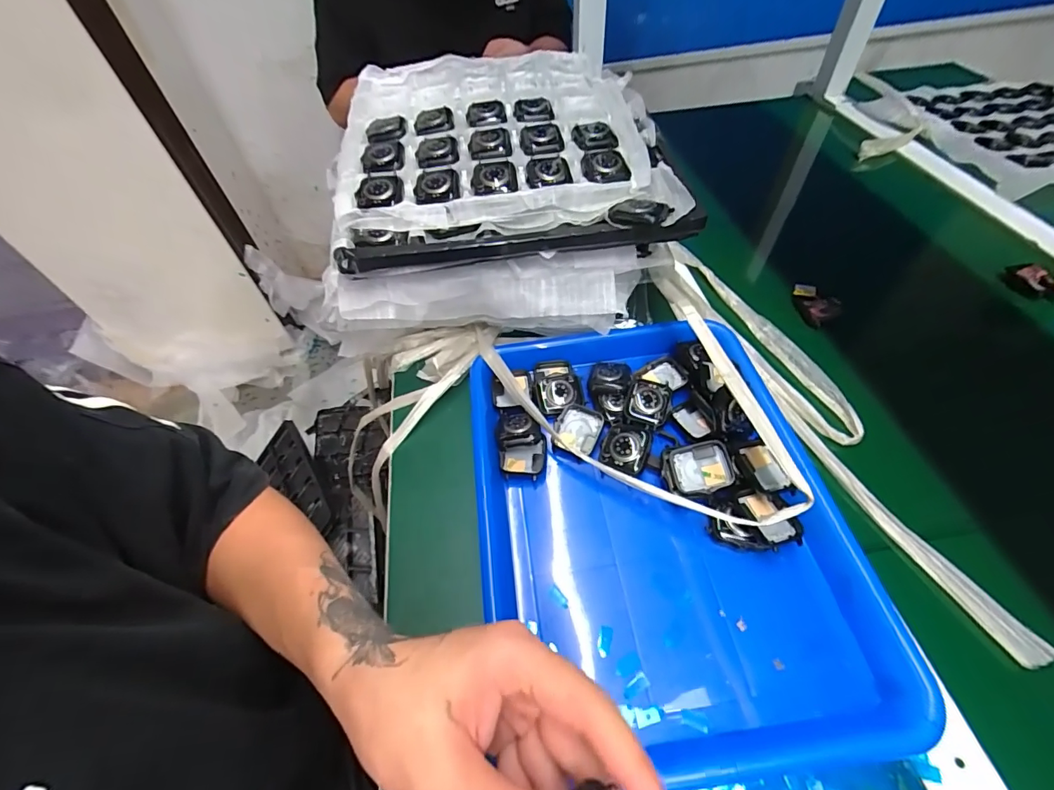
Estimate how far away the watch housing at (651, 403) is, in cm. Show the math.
Endpoints: (628, 395), (669, 409)
Physical span ≈ 3.8 cm
Span in pixels = √((669 − 628)² + (409 − 395)²) = 43 px
Focal length ≈ 450 px
Depth = focal length × physical span ÷ span in pixels = 450 × 3.8 ÷ 43 = 39.8 cm
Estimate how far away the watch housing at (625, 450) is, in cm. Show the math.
Endpoints: (636, 425), (618, 470)
Physical span ≈ 4.0 cm
Span in pixels = √((636 − 618)² + (470 − 425)²) = 48 px
Depth = focal length × physical span ÷ span in pixels = 450 × 4.0 ÷ 48 = 37.5 cm
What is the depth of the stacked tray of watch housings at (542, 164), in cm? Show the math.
Endpoints: (333, 253), (706, 216)
Physical span ≈ 37.9 cm
Span in pixels = √((706 − 333)² + (253 − 216)²) = 375 px
Depth = focal length × physical span ÷ span in pixels = 450 × 37.9 ÷ 375 = 45.5 cm
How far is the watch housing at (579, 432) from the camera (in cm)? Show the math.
Endpoints: (557, 417), (599, 437)
Physical span ≈ 4.0 cm
Span in pixels = √((599 − 557)² + (437 − 417)²) = 47 px
Depth = focal length × physical span ÷ span in pixels = 450 × 4.0 ÷ 47 = 38.3 cm
